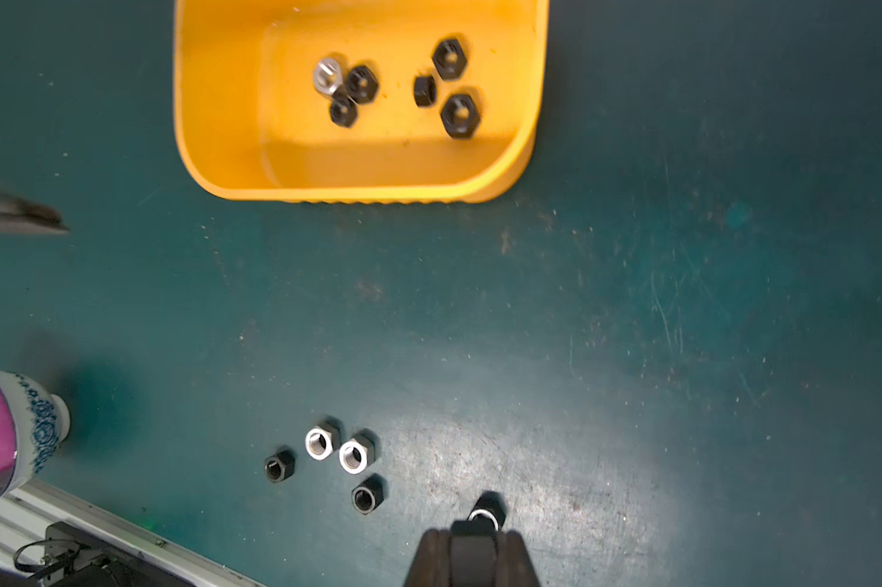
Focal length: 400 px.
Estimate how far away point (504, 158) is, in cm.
20.9
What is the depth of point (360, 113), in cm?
30.5
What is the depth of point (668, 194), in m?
0.247
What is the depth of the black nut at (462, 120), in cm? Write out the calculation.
Physical size ≈ 2.9 cm
Opposite edges: (450, 96), (470, 137)
Apparent size = √((470 − 450)² + (137 − 96)²) = 46 px
Distance from the camera = focal length × physical size ÷ apparent size = 400 × 2.9 ÷ 46 = 25.2 cm
